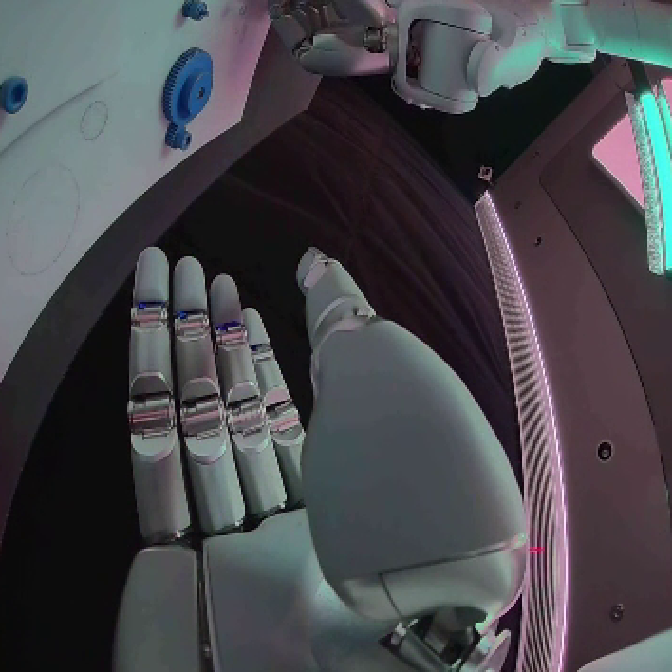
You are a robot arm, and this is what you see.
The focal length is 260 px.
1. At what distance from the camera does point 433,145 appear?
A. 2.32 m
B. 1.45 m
A.
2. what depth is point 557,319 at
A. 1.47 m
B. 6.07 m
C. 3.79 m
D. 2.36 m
A.
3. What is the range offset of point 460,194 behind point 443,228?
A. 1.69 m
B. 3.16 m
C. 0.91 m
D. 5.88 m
C.
